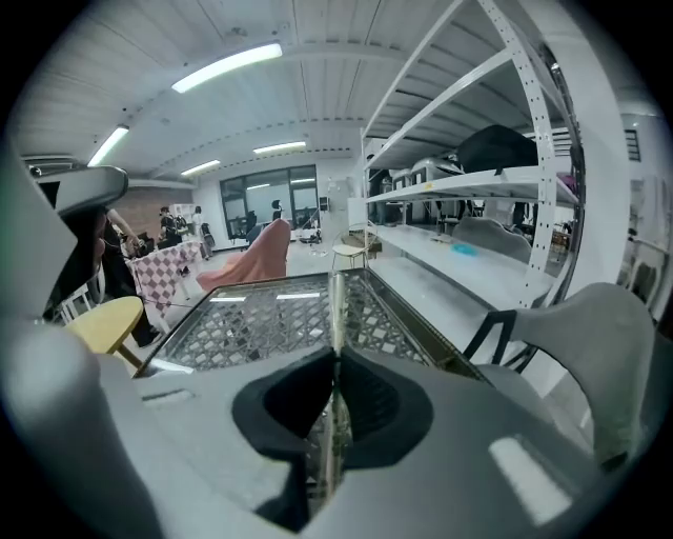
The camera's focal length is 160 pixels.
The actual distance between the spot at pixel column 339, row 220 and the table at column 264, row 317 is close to 479.7 centimetres.
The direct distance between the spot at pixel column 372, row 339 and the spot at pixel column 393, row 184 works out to 162.9 centimetres.
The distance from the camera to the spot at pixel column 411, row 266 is 187.2 centimetres.
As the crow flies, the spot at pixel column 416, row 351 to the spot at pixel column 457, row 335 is 84.7 centimetres.
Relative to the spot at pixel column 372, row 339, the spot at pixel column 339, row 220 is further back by 458.4 centimetres.
